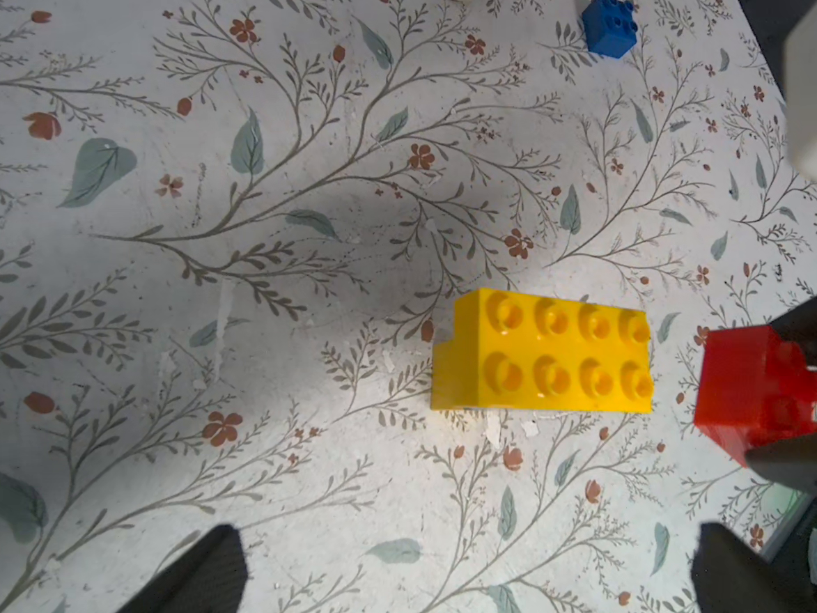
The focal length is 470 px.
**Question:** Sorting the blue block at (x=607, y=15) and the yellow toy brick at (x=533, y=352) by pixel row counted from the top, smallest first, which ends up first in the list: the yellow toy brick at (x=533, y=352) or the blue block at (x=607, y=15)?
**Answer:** the blue block

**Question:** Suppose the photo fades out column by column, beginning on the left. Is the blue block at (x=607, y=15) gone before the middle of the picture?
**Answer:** no

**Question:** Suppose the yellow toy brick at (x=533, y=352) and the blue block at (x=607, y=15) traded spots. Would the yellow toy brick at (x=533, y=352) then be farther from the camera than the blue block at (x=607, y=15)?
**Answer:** yes

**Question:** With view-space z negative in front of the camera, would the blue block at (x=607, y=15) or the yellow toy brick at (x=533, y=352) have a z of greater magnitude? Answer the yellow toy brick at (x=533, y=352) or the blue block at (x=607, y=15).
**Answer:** the blue block

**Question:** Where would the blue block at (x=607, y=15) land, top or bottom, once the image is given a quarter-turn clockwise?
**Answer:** bottom

